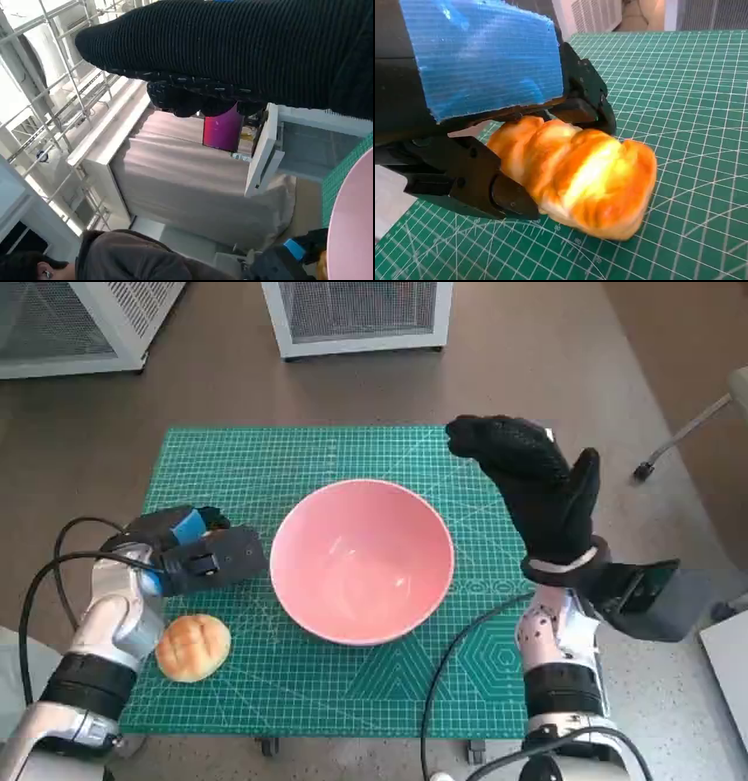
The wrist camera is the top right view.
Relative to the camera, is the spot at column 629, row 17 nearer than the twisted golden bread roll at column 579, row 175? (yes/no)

No

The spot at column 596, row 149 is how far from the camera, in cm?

11.8 cm

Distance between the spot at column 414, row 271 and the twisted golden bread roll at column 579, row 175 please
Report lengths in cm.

12.8 cm

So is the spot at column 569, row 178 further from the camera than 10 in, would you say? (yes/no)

No

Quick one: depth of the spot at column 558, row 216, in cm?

11.9 cm

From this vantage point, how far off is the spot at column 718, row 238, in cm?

11.2 cm

